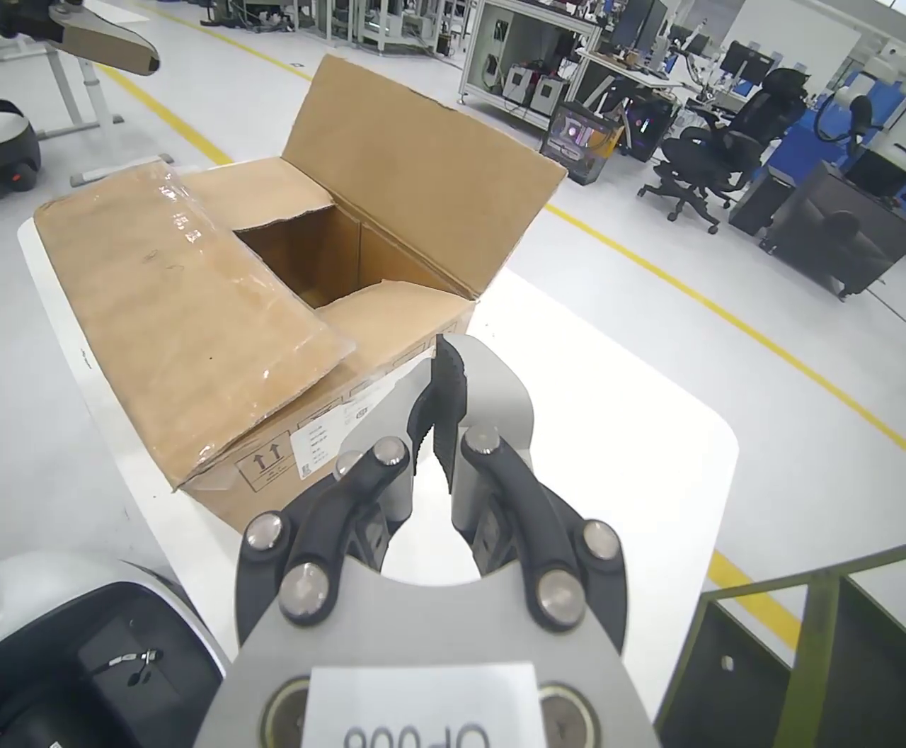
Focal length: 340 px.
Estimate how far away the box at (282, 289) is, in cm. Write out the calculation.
Real size ~ 32.7 cm
Endpoints: (111, 385), (531, 151)
Apparent size = sqrt((531 - 111)**2 + (385 - 151)**2) = 481 px
Depth = focal length * real size / apparent size = 340 * 32.7 / 481 = 23.1 cm
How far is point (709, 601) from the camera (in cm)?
76.0
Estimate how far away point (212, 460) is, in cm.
17.8
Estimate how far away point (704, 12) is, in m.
4.093
